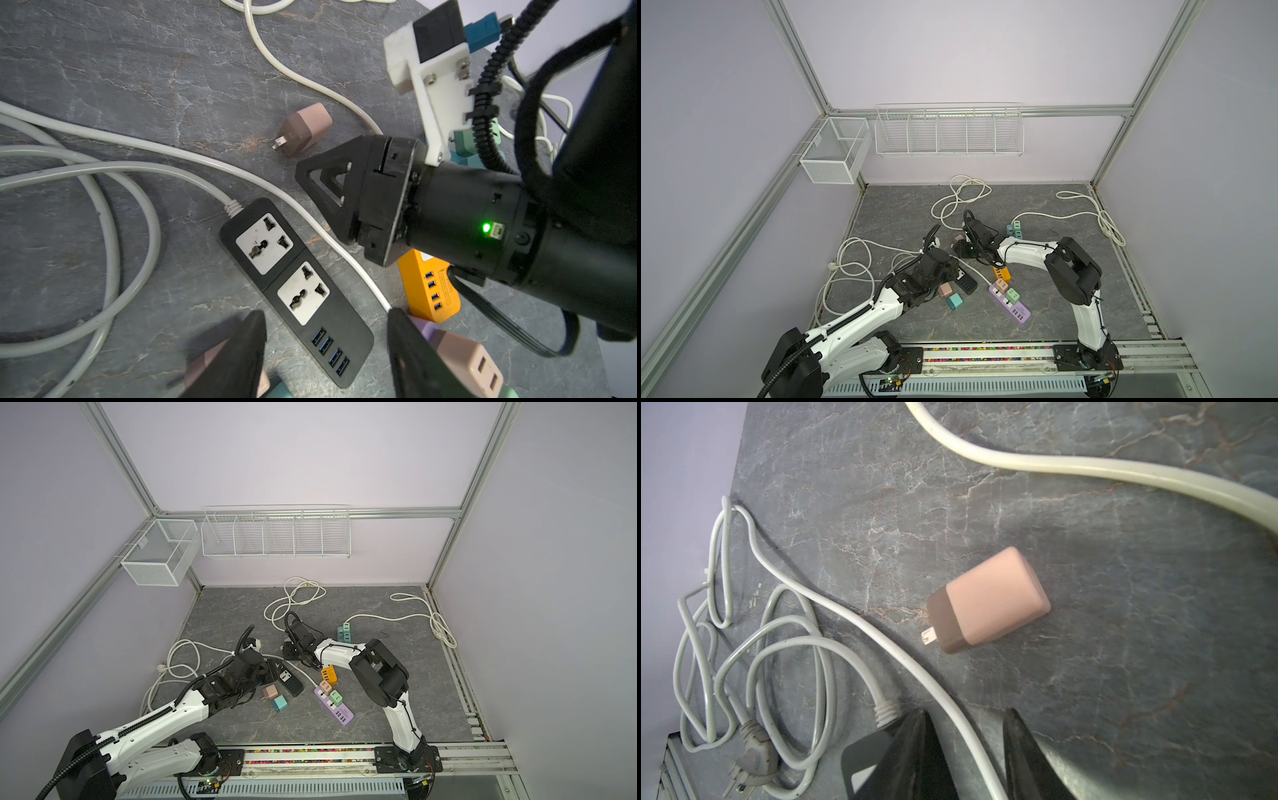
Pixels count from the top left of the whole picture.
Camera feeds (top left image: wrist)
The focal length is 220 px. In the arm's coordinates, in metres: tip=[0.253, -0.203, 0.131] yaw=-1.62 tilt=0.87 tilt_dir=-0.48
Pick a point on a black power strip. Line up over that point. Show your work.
Black power strip: at (296, 293)
Spot straight below the gripper: (268, 301)
Offset right in the image ≈ 0.022 m
Offset up in the image ≈ 0.004 m
Image right, in the arm's axes = (cos(yaw), sin(yaw)) = (cos(-1.62), sin(-1.62)) = (-0.049, -0.999)
Image up, in the arm's axes = (-sin(yaw), cos(yaw)) = (0.999, -0.049)
Move = offset right * image right + offset up * image up = 0.022 * (-0.049, -0.999) + 0.004 * (0.999, -0.049) = (0.003, -0.022) m
Goal = tip + move = (0.253, -0.203) + (0.003, -0.022) = (0.256, -0.225) m
Distance to move = sqrt(0.003^2 + (-0.022)^2) = 0.022 m
Already lined up (within 0.02 m)? 0.022 >= 0.02, so no
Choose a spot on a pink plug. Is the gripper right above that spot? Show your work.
Pink plug: at (304, 131)
Spot straight below the gripper: (268, 301)
Offset right in the image ≈ 0.021 m
Offset up in the image ≈ 0.135 m
Image right, in the arm's axes = (cos(yaw), sin(yaw)) = (cos(-1.62), sin(-1.62)) = (-0.049, -0.999)
Image up, in the arm's axes = (-sin(yaw), cos(yaw)) = (0.999, -0.049)
Move = offset right * image right + offset up * image up = 0.021 * (-0.049, -0.999) + 0.135 * (0.999, -0.049) = (0.134, -0.028) m
Goal = tip + move = (0.253, -0.203) + (0.134, -0.028) = (0.387, -0.231) m
Distance to move = sqrt(0.134^2 + (-0.028)^2) = 0.137 m
Lined up (within 0.02 m)? 0.137 >= 0.02, so no
